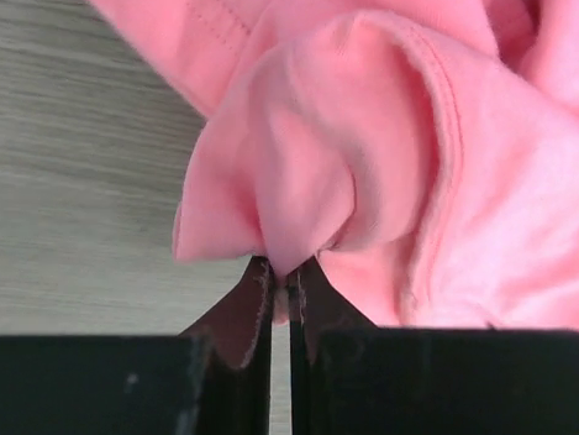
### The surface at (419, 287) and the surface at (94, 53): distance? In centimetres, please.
Straight line: 11.2 cm.

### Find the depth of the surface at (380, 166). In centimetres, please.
The surface at (380, 166) sits about 12.2 cm away.

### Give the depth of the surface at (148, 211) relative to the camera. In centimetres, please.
Roughly 15.1 cm from the viewpoint.

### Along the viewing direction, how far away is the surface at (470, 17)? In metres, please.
The depth is 0.119 m.

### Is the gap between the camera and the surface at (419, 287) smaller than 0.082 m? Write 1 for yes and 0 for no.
0

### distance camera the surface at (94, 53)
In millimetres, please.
It's 127 mm away.

